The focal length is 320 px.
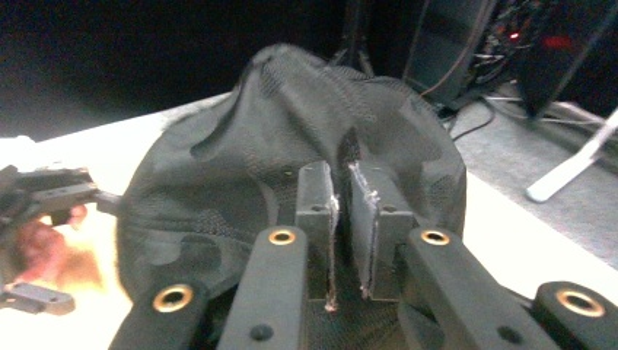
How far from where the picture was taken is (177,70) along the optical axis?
1.118 m

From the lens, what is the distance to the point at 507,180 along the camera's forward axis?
54.17 inches

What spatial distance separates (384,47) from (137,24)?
1.040 meters

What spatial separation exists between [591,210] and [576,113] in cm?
74.3

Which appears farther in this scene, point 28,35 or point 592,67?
point 592,67

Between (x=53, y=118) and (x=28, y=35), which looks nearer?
(x=28, y=35)

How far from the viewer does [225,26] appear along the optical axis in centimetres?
112.6

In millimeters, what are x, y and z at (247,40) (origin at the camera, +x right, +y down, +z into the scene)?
(-235, -515, 1211)

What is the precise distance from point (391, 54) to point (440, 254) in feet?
5.190

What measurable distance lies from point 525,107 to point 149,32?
68.88 inches

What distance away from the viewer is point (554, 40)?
58.11 inches

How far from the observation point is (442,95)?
1.595m

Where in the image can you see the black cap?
[292, 137]

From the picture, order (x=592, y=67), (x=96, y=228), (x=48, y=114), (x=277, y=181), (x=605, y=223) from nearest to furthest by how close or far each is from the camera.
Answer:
(x=277, y=181), (x=96, y=228), (x=48, y=114), (x=605, y=223), (x=592, y=67)

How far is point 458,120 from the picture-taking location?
5.506ft

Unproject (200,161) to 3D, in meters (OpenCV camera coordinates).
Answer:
(-0.051, -0.006, 0.150)

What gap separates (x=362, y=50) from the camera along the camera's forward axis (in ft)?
5.015

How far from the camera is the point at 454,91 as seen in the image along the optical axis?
1548 mm
